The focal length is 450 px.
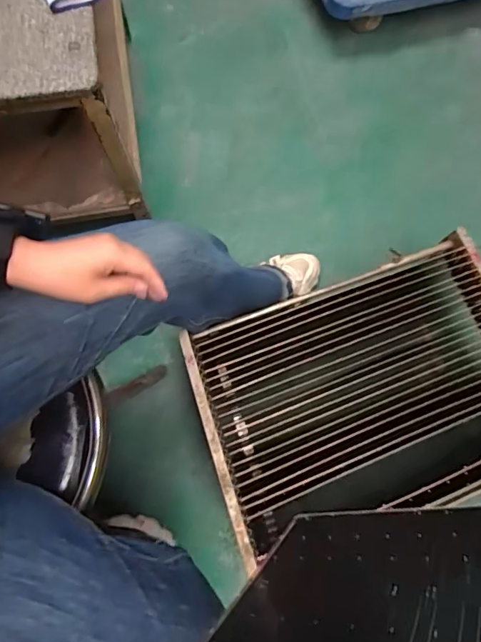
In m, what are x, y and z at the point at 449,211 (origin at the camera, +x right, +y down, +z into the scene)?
(0.498, -0.264, 1.036)

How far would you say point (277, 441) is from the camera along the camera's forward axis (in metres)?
0.725

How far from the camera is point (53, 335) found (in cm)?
50.3

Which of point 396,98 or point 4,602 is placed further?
point 396,98

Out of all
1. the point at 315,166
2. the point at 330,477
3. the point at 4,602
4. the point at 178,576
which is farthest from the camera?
the point at 315,166

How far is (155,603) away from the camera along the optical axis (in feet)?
1.662

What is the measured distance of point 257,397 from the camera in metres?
0.742

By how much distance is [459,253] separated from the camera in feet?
2.576

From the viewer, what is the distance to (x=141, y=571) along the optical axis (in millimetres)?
535

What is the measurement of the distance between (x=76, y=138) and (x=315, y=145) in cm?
56.8

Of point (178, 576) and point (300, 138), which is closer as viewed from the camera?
point (178, 576)

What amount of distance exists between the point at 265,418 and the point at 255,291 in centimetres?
20.5

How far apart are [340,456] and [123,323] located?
39.2 centimetres

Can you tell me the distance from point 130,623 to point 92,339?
273 millimetres

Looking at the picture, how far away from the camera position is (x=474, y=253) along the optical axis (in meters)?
0.793

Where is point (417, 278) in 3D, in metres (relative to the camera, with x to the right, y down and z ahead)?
(0.306, -0.079, 0.776)

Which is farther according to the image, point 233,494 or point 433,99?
point 433,99

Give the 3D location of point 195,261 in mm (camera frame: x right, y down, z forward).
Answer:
(-56, -79, 563)

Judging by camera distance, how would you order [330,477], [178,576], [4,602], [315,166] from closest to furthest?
[4,602]
[178,576]
[330,477]
[315,166]

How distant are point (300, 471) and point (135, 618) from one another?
0.301 m

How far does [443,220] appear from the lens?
1.029 m

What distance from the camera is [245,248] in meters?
1.058

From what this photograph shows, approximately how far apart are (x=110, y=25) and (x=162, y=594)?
106.1 cm
